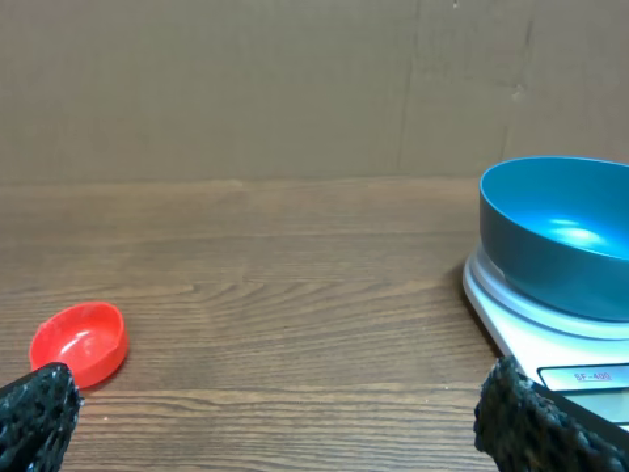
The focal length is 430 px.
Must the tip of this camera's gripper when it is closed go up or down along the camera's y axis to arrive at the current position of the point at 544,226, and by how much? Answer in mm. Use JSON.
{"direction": "up", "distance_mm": 43}

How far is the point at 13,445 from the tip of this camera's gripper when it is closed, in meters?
0.052

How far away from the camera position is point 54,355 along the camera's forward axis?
29.5cm

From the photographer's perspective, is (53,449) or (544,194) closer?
(53,449)

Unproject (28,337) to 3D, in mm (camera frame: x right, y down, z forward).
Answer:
(-229, 81, 323)

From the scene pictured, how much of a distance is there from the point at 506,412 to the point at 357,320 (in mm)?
263

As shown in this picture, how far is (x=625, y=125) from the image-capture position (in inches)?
23.98

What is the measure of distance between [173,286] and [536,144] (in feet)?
1.722

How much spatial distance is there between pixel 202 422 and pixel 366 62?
1.490 ft

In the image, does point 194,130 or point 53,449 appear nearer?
point 53,449

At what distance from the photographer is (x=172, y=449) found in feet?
0.818

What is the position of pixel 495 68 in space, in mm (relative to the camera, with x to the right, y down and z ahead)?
(230, -213, 557)

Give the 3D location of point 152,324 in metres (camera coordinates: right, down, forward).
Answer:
(-0.133, 0.072, 0.339)

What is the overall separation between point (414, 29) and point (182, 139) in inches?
12.83

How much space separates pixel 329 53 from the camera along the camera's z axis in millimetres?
529

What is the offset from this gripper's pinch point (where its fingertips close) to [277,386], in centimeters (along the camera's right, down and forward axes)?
(-1.9, 6.9, 19.6)

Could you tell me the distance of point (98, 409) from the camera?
0.270 m

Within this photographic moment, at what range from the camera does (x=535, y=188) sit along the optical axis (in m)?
0.393

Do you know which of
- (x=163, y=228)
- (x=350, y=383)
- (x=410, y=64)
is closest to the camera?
(x=350, y=383)

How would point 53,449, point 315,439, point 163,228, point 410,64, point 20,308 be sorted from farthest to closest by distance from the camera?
point 410,64, point 163,228, point 20,308, point 315,439, point 53,449

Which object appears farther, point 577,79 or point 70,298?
point 577,79

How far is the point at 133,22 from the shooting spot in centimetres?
49.1

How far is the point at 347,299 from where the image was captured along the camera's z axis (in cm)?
37.2

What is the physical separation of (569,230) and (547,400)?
1.201 feet

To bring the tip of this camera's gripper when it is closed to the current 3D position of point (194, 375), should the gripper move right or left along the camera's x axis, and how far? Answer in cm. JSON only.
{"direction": "left", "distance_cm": 7.8}

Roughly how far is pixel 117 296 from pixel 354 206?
0.941 feet

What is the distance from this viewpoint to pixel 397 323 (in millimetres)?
347
